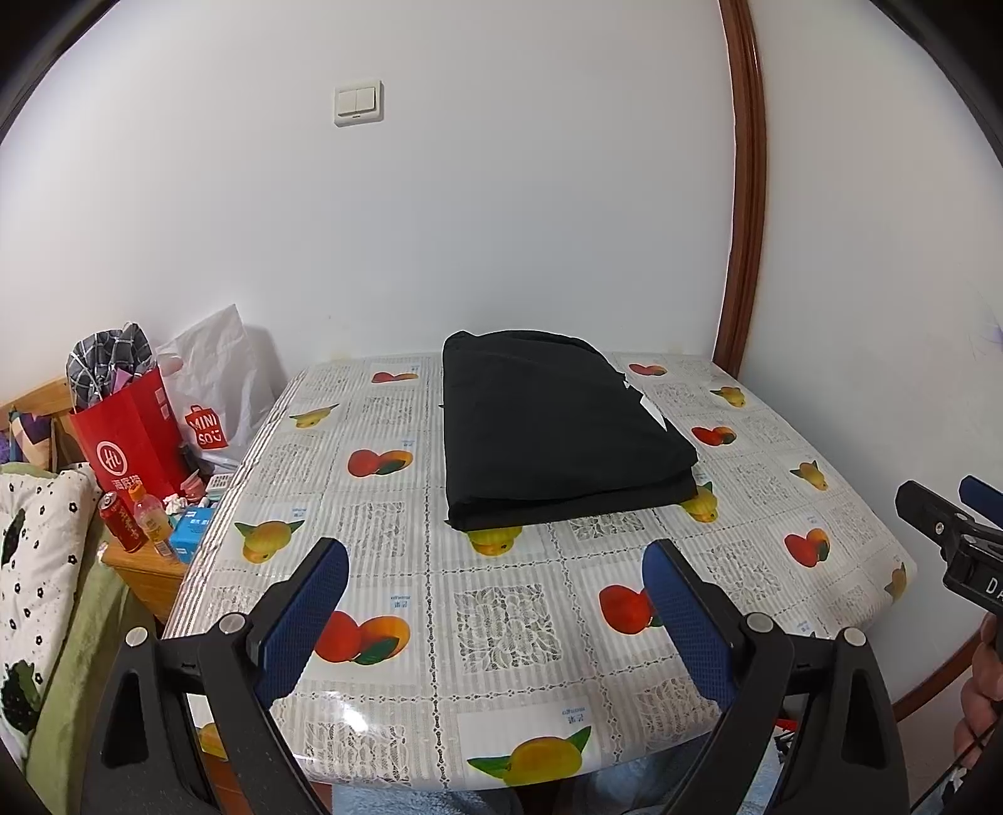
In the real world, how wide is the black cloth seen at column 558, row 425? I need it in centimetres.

27.4

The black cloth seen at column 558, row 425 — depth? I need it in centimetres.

43.0

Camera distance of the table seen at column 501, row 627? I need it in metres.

0.288

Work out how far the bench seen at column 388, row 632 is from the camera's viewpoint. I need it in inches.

11.0

